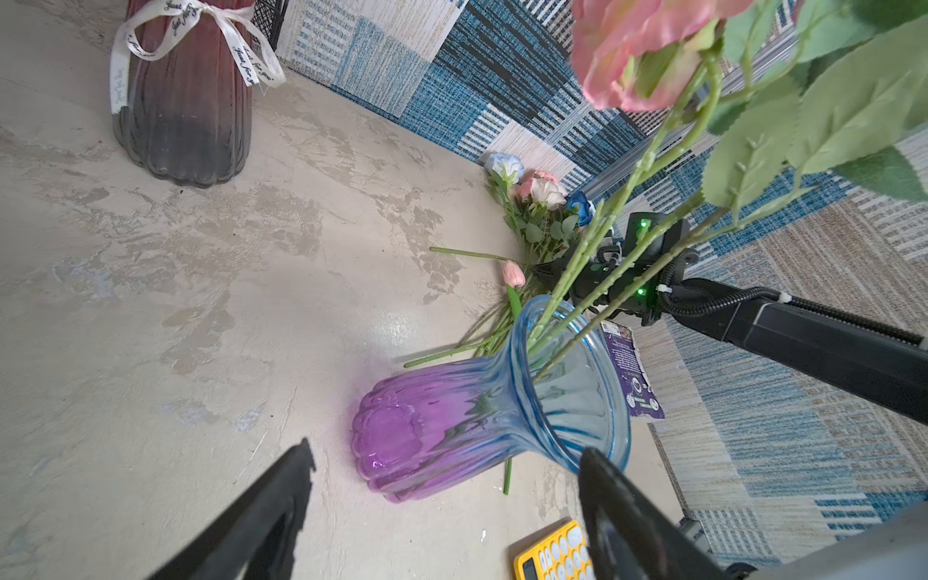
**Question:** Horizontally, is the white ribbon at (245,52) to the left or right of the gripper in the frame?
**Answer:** Left.

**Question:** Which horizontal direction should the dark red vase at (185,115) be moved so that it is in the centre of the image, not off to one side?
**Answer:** Right.

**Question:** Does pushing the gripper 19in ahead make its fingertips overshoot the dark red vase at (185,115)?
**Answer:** Yes.

